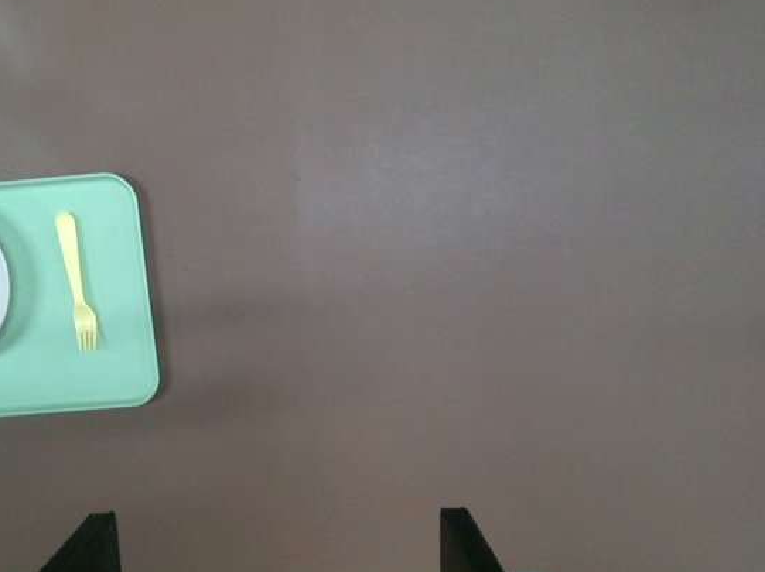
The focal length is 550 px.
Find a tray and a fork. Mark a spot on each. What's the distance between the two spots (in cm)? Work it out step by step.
Tray: at (31, 372), depth ≈ 63.5 cm
Fork: at (65, 225), depth ≈ 60.8 cm
Gap in the image plane ≈ 17.5 cm
Depth gap = 63.5 − 60.8 = 2.7 cm
Distance = √(gap in the image plane² + depth gap²) = √(17.5² + 2.7²) = 17.7 cm
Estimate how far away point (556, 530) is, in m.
0.659
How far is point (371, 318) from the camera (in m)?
0.625
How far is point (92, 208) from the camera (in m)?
0.608
